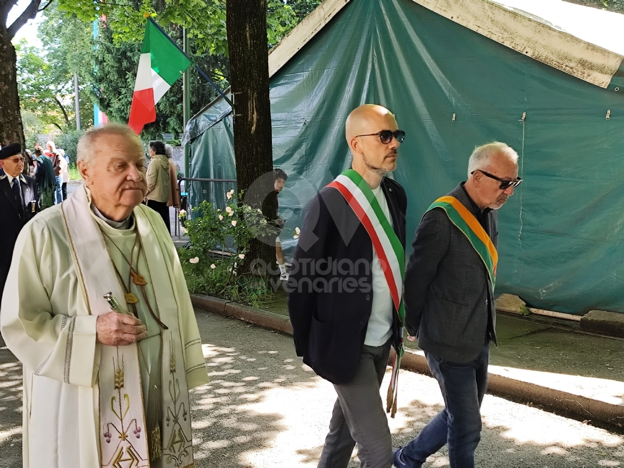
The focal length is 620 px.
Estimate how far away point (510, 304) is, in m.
7.45
